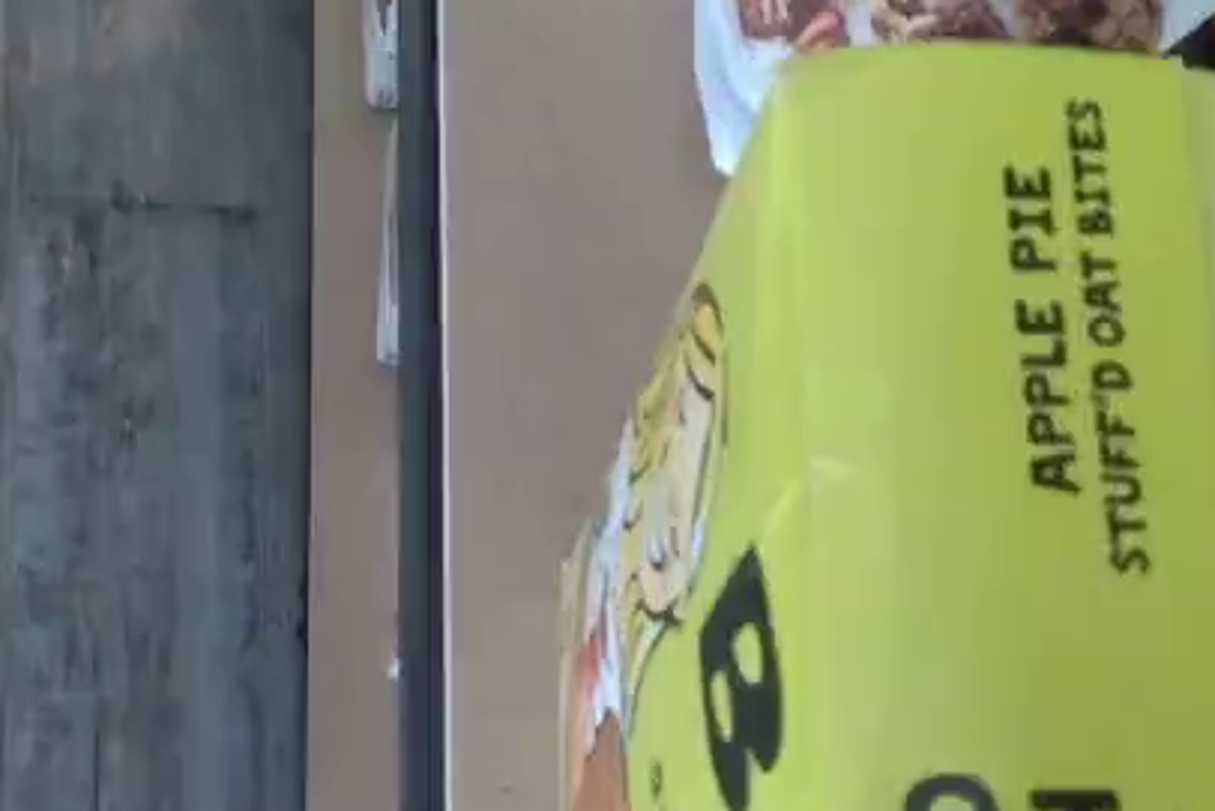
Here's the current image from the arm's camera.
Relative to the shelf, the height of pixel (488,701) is 0 millimetres.
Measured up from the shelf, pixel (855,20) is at 49 millimetres.
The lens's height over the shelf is 280 millimetres.
